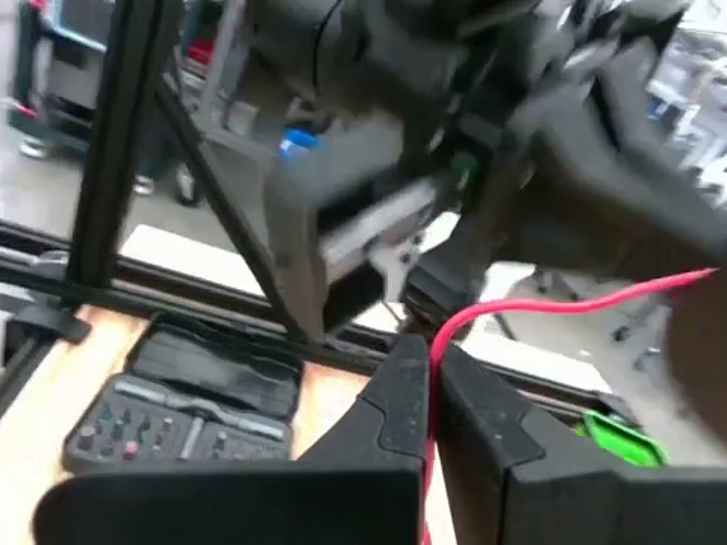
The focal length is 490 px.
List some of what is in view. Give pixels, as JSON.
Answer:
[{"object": "strand", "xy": [546, 306]}, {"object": "red cord", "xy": [441, 338]}]

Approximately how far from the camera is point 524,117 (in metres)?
0.136

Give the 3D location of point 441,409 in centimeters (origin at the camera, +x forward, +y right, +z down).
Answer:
(8.9, 1.4, 2.5)

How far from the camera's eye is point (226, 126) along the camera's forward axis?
2.395 meters

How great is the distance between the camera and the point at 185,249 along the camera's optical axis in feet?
2.068

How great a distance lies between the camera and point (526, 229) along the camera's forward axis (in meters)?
0.162

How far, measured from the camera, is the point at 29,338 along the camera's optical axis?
429 millimetres

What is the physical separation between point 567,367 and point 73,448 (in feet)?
2.288

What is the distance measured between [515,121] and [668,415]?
3.055 meters

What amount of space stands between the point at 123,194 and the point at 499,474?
0.450 meters

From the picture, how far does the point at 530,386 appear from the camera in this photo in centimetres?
67.0

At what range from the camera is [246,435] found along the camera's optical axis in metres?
0.406

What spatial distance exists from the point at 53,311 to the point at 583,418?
1.961 feet

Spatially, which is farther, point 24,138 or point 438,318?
point 24,138

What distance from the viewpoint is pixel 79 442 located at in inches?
13.57

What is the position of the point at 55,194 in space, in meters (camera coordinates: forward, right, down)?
(1.954, -1.199, -0.304)

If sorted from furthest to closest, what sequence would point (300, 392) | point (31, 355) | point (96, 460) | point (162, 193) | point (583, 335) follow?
point (583, 335), point (162, 193), point (300, 392), point (31, 355), point (96, 460)

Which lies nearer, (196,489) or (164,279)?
(196,489)
